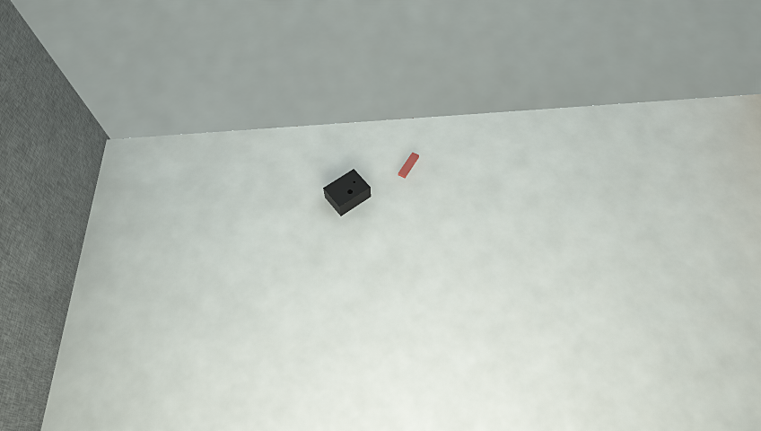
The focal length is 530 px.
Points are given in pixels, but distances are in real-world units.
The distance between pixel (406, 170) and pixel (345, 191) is 6 inches.
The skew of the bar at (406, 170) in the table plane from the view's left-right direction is 60 deg.
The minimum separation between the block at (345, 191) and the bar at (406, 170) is 3 inches.
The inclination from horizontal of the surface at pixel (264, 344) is 0 deg.
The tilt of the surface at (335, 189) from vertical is 90 deg.
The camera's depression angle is 60 deg.
